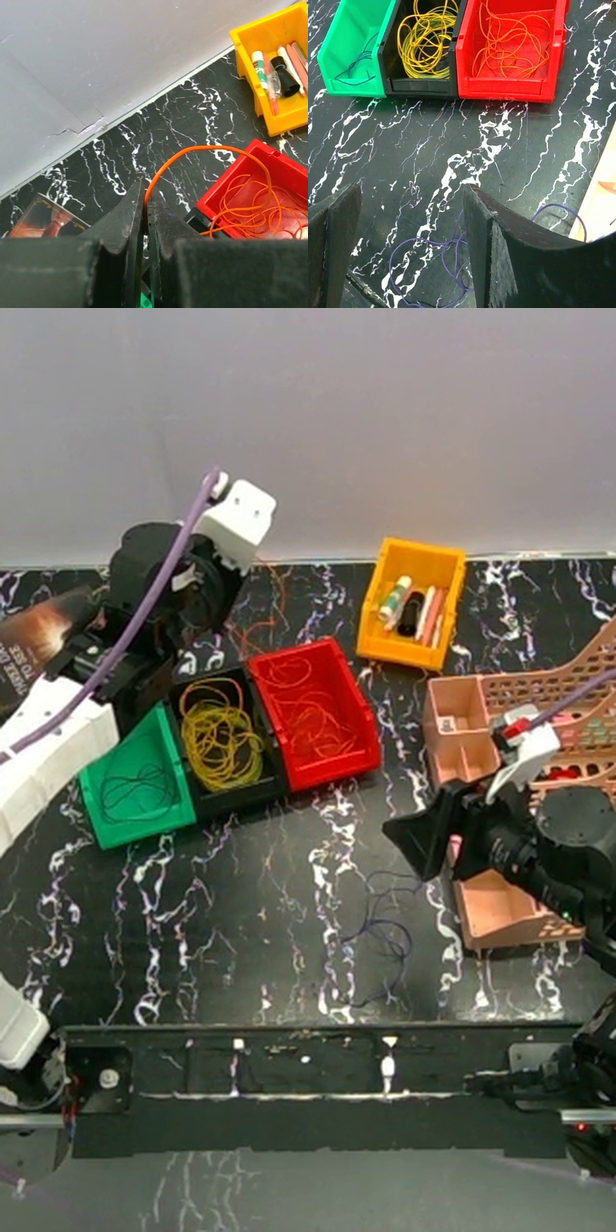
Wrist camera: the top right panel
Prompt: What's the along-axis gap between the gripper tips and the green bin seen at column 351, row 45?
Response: 40.3 cm.

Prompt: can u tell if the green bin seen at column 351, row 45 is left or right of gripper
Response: Left.

